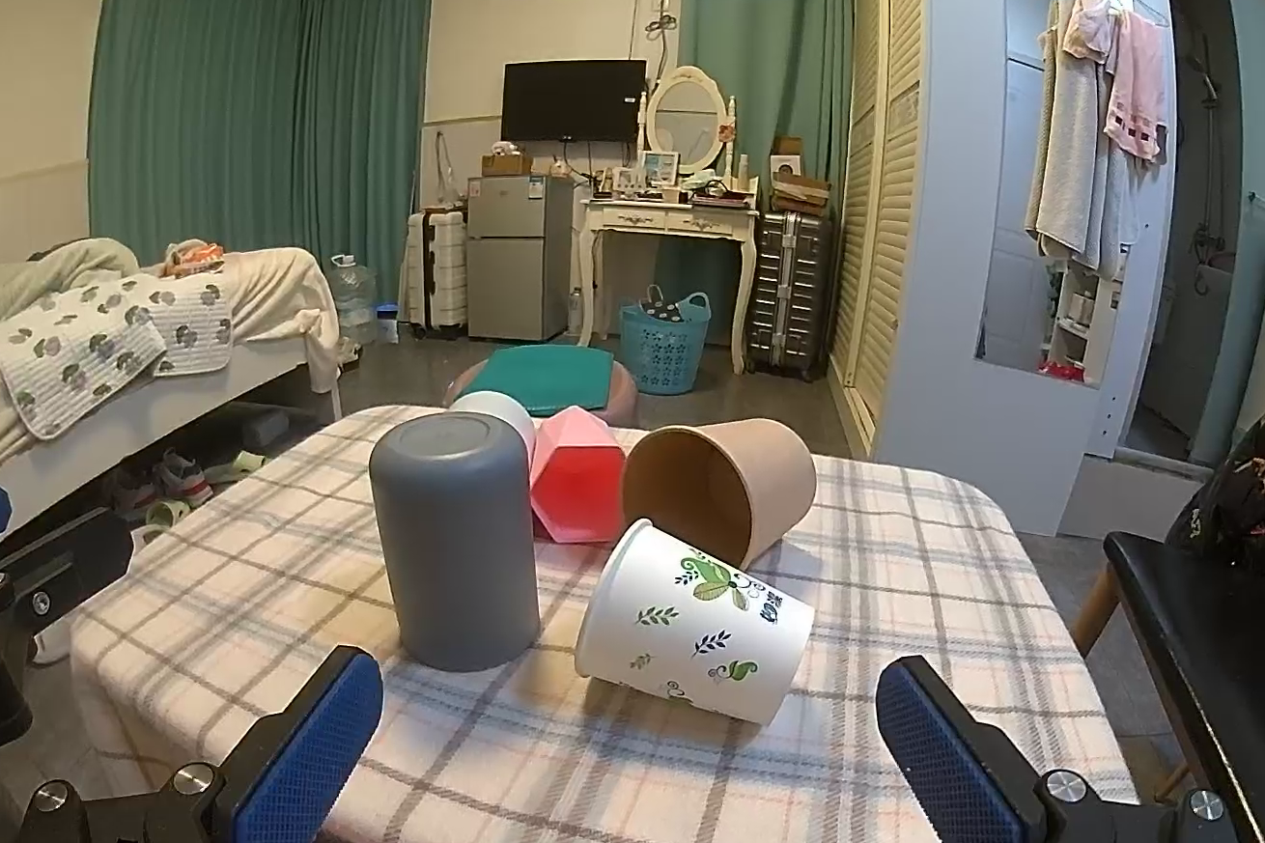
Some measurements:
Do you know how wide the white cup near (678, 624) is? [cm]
5.7 centimetres
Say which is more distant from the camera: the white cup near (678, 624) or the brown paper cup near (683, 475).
the brown paper cup
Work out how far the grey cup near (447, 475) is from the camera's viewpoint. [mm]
220 millimetres
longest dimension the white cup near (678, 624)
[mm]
81 millimetres
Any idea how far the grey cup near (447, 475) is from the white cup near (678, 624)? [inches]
4.1 inches
